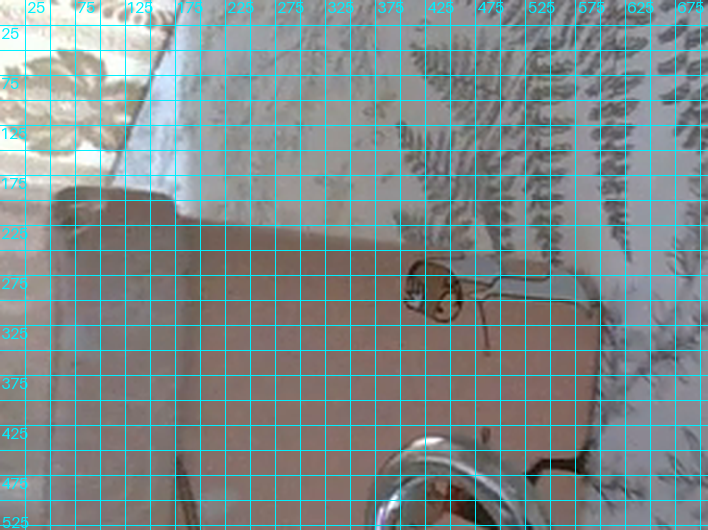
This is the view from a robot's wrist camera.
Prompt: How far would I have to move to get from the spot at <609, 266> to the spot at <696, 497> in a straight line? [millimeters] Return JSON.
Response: {"value_mm": 43}

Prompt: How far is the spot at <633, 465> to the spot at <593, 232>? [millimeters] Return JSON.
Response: {"value_mm": 42}

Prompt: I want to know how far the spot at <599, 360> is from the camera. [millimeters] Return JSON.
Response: {"value_mm": 170}

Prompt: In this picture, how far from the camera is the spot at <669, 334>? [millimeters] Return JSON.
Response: {"value_mm": 155}

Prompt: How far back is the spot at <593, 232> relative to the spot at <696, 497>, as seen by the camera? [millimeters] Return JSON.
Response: {"value_mm": 30}

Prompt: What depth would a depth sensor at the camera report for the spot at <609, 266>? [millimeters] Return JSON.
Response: {"value_mm": 171}

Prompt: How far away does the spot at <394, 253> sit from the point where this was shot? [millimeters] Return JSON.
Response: {"value_mm": 152}

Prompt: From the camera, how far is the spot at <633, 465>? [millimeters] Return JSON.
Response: {"value_mm": 159}

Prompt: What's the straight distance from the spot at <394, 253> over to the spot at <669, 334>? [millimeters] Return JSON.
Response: {"value_mm": 45}

